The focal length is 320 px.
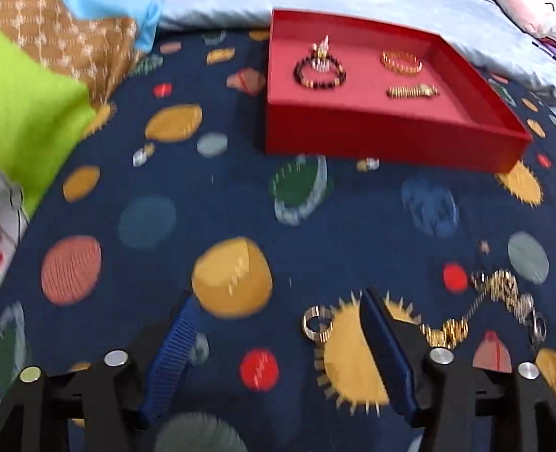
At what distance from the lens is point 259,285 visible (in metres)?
0.179

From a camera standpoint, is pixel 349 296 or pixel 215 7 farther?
pixel 215 7

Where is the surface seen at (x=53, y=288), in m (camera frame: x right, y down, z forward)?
(-0.143, 0.042, 0.163)

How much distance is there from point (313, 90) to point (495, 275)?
0.240 m

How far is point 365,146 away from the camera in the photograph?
23.2 centimetres

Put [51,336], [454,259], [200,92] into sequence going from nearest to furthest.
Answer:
[51,336], [454,259], [200,92]

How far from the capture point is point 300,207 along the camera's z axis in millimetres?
213

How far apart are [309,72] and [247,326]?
0.279 metres

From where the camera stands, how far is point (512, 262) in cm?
19.7

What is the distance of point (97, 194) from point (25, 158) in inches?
2.87

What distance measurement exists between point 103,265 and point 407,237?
200 mm

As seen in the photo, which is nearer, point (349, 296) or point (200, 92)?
point (349, 296)

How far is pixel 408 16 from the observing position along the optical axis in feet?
1.377

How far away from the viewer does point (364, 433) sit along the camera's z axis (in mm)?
133

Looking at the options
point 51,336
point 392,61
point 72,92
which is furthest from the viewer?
point 392,61

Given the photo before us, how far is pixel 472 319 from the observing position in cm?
17.1

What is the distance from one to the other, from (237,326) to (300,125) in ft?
0.462

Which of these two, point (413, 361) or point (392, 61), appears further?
point (392, 61)

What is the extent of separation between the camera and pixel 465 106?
31.2 centimetres

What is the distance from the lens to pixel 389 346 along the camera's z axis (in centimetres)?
8.7

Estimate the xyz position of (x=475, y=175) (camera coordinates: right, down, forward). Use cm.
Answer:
(18.1, -4.4, 24.7)

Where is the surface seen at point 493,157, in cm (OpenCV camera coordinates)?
(19.4, -5.9, 23.2)

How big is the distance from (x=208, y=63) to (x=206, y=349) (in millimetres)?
313
